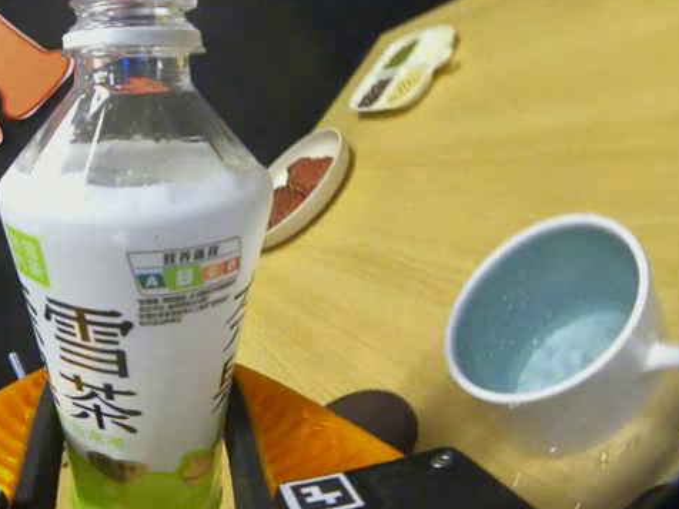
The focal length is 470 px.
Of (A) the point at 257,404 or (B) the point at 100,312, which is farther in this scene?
(A) the point at 257,404

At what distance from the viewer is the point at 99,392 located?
9.3 centimetres

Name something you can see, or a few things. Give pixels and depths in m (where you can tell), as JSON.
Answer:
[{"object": "bottle", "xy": [137, 271], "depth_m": 0.077}, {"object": "dark round coaster", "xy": [380, 415], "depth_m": 0.249}, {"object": "divided snack tray", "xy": [407, 66], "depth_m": 0.567}, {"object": "white cup", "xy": [564, 328]}, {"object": "small dish", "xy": [308, 184]}, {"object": "wooden table", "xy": [588, 113]}]

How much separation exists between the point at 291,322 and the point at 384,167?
0.20m

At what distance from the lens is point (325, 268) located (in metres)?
0.41

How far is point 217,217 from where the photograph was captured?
8.2cm

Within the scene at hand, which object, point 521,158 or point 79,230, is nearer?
point 79,230

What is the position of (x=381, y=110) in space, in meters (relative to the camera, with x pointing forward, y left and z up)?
(0.562, -0.061, 0.197)

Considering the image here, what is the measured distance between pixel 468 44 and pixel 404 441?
0.50 m

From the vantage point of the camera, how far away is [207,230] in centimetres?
8.1

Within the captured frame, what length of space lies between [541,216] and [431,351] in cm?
12.0

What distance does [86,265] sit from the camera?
0.07 meters

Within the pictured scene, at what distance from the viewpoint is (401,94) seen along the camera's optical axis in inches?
20.84

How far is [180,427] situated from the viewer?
10.8 cm

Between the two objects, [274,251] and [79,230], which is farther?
[274,251]

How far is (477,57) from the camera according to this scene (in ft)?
1.58

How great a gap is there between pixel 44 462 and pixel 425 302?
0.25 m

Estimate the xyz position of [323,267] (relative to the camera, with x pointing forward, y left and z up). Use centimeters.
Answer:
(41.4, 1.4, -1.3)
